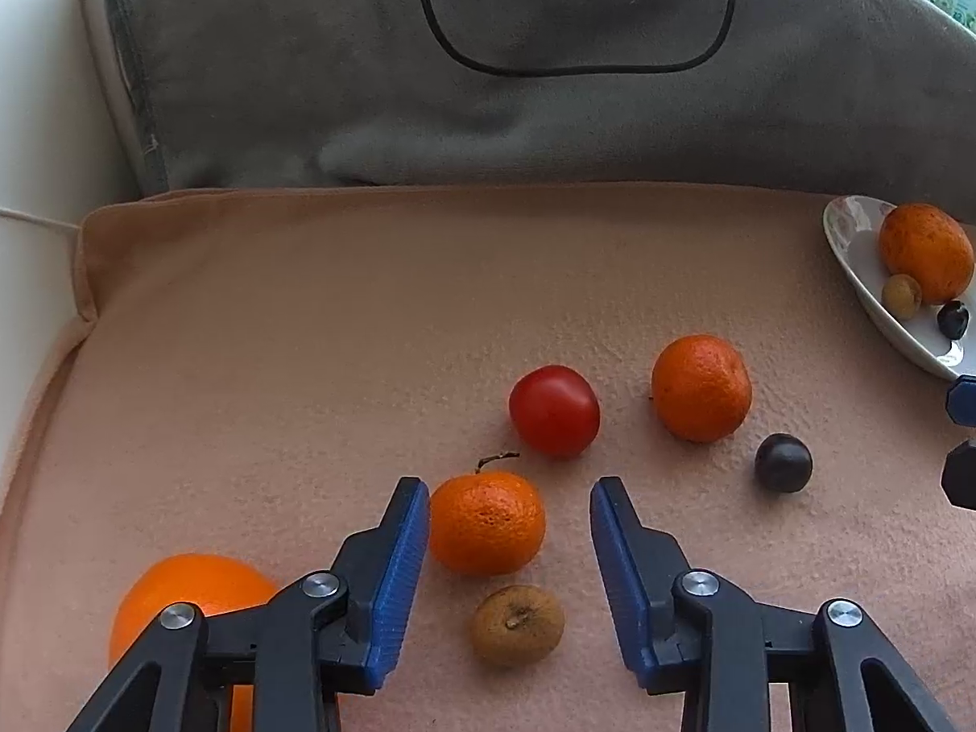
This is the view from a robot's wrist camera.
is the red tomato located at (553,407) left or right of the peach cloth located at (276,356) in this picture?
Right.

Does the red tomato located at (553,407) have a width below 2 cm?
No.

